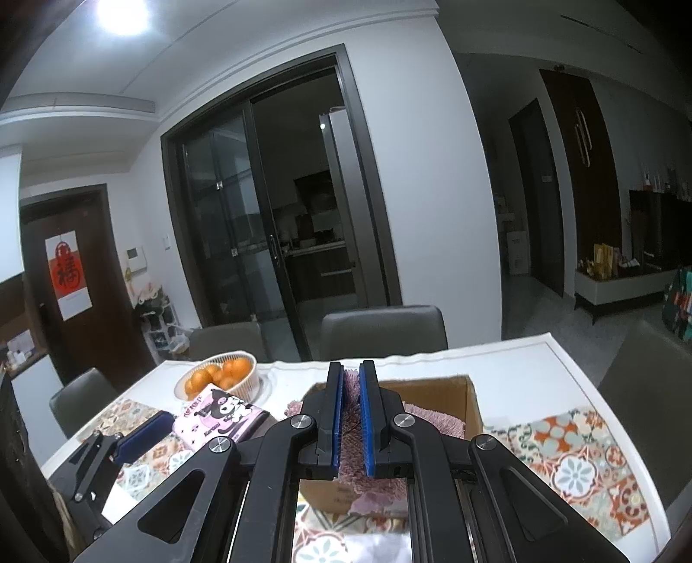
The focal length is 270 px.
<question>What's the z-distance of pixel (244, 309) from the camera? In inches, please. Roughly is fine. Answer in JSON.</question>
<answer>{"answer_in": 76}</answer>
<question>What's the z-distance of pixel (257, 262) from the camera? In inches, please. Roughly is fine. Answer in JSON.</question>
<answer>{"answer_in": 70}</answer>
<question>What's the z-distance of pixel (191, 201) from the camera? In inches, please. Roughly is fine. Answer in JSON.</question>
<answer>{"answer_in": 68}</answer>
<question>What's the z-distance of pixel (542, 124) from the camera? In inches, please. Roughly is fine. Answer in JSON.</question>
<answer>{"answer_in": 68}</answer>
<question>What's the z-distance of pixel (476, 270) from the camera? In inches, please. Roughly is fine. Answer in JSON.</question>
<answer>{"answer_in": 53}</answer>
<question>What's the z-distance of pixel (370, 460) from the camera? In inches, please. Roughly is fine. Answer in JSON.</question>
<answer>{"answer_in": 3}</answer>
